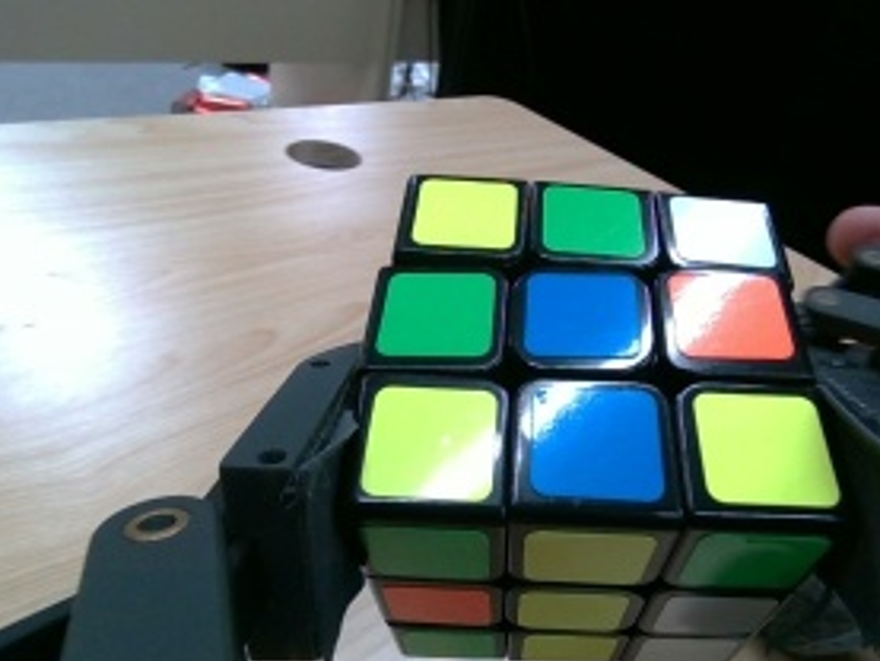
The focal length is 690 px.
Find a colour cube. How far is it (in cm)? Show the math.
Position in the image: (595, 494)
Endpoints: (357, 413), (823, 431)
Size in pixels = sqrt((823 - 357)^2 + (431 - 413)^2) = 466 px
Real size: about 5.7 cm
Depth = focal length * real size / size in pixels = 690 * 5.7 / 466 = 8.4 cm
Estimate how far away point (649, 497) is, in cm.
7.8
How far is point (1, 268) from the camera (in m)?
0.294
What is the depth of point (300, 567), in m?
0.072
